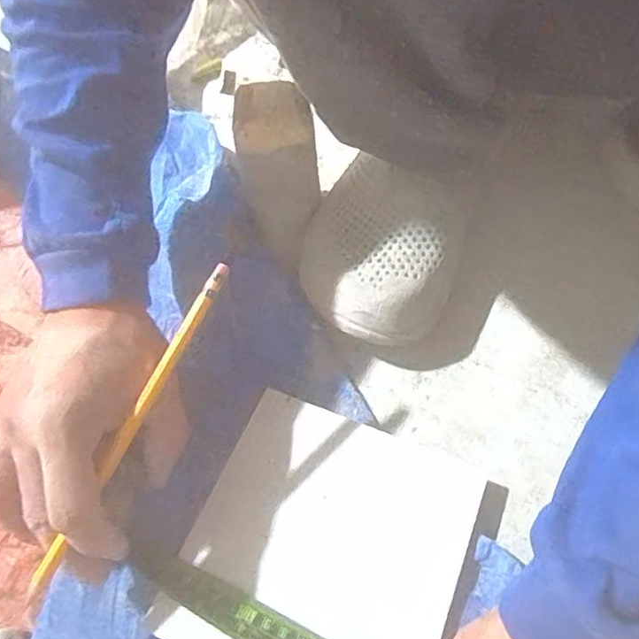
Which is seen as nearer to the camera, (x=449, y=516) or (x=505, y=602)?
(x=505, y=602)

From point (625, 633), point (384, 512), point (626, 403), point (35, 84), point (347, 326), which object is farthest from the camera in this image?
point (347, 326)

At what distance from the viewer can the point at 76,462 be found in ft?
0.942

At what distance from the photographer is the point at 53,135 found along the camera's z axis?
31.4 cm

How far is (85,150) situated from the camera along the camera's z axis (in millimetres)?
313

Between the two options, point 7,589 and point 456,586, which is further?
point 7,589

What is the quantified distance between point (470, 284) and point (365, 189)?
0.339 feet

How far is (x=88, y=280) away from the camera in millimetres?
317

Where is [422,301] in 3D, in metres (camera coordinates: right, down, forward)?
(0.070, -0.012, 0.398)

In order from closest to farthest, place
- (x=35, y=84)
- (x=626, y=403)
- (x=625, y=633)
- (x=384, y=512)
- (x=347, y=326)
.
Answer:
(x=625, y=633) → (x=626, y=403) → (x=35, y=84) → (x=384, y=512) → (x=347, y=326)

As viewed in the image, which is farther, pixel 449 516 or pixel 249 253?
pixel 249 253

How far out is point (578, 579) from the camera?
21.7cm

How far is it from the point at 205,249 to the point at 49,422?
169 mm

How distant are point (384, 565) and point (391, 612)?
0.079ft

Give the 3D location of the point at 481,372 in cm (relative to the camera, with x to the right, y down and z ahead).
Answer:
(11.2, 3.6, 40.1)

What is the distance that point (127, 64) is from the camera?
31.8 cm

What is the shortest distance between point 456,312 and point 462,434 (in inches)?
3.64

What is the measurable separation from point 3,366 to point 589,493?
1.211ft

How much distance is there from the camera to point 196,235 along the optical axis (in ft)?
1.374

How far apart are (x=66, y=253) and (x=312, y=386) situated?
0.171 meters

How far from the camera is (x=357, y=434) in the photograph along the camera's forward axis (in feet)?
1.211

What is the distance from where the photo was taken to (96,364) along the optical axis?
0.302 m

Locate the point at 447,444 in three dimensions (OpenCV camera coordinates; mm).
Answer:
(82, 80, 374)
